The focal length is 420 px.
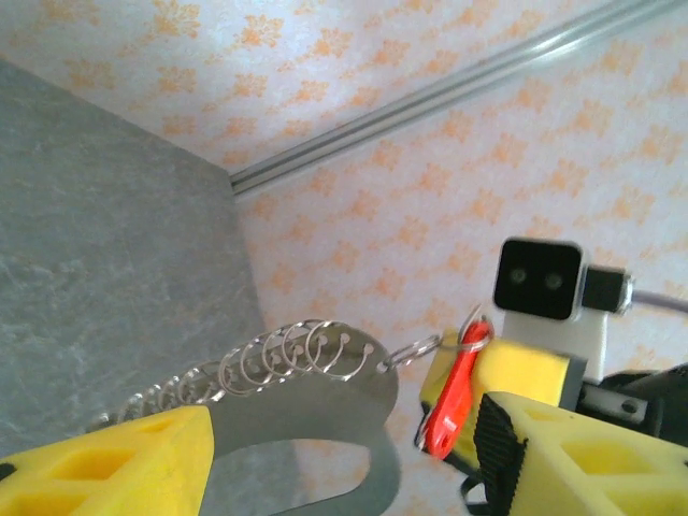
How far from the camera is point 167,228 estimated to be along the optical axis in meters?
0.566

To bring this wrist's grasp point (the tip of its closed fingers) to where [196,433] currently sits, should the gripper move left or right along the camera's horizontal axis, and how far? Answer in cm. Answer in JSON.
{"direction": "left", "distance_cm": 3.0}

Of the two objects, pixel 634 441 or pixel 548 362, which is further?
pixel 548 362

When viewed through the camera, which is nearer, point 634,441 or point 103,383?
point 634,441

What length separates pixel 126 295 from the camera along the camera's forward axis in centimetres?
46.5

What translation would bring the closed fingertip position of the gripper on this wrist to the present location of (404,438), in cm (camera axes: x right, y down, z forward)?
(10.3, 24.9, 57.4)

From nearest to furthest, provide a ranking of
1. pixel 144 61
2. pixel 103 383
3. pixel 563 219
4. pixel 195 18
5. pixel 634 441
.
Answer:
pixel 634 441 < pixel 103 383 < pixel 195 18 < pixel 144 61 < pixel 563 219

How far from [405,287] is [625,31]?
0.497m

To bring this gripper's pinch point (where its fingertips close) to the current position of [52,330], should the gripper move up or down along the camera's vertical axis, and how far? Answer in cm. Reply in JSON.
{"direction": "down", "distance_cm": 2.9}

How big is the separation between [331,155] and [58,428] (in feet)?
1.843

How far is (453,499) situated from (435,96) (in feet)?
2.062

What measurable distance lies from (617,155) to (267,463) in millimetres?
672

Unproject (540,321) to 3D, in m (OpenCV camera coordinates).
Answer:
(0.107, 0.034, 0.224)

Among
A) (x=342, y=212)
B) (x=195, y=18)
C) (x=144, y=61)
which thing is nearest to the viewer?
(x=195, y=18)

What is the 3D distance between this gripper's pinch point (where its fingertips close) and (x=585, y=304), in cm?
17.5

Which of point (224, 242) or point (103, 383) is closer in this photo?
point (103, 383)

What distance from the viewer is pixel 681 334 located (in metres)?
0.558

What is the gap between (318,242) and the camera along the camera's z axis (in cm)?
75.5

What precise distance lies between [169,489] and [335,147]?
2.308ft

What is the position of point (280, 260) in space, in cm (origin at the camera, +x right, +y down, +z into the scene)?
(-10.8, 0.3, 77.8)

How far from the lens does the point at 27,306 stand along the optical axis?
0.360 m

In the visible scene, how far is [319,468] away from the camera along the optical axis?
70.6 cm

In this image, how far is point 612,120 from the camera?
0.613 m

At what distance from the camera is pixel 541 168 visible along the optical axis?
2.103 feet

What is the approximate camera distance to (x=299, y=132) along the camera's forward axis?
0.717 m

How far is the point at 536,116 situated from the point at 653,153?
165 mm

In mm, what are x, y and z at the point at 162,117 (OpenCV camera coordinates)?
(-242, -194, 578)
